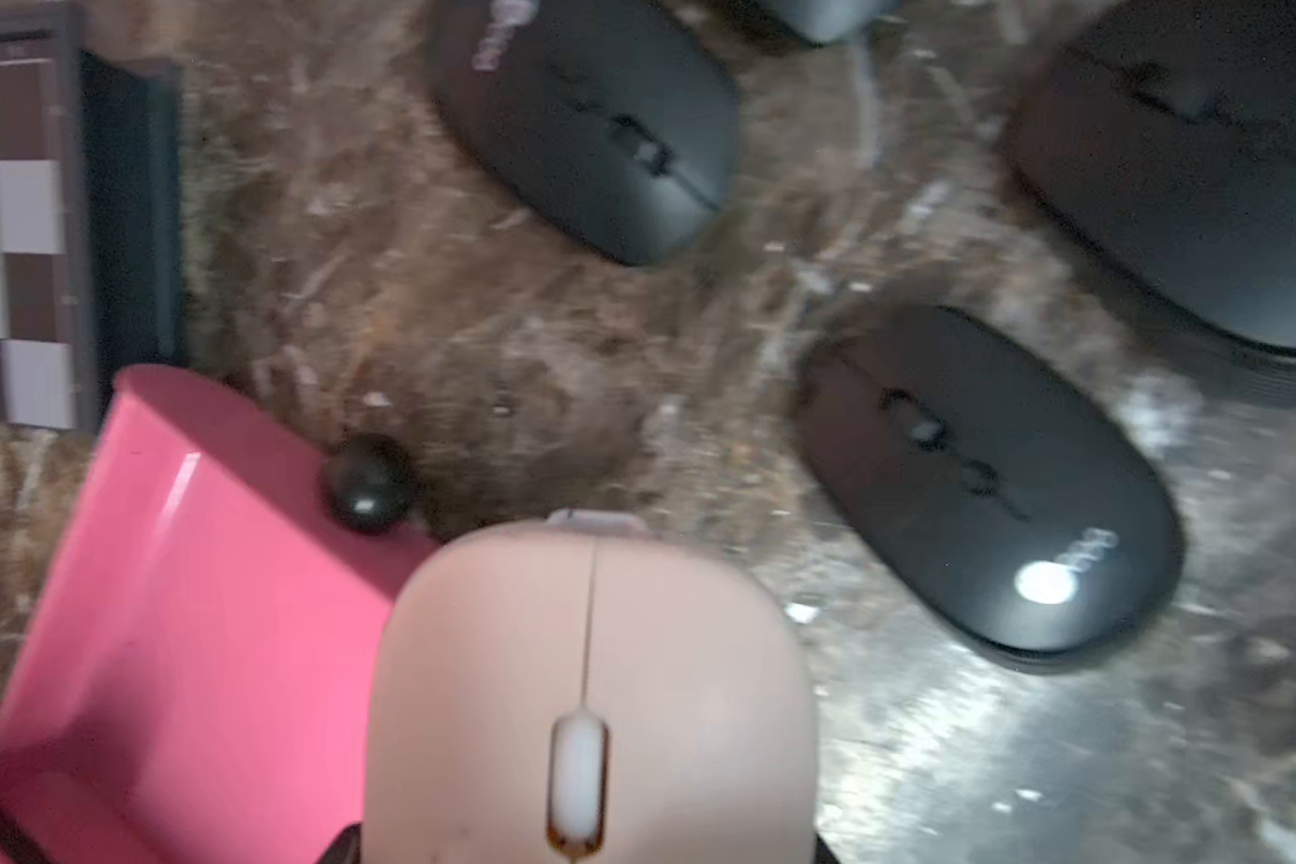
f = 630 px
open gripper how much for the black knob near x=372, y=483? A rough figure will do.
3 cm

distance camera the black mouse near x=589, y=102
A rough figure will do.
16 cm

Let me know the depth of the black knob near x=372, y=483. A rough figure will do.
19 cm

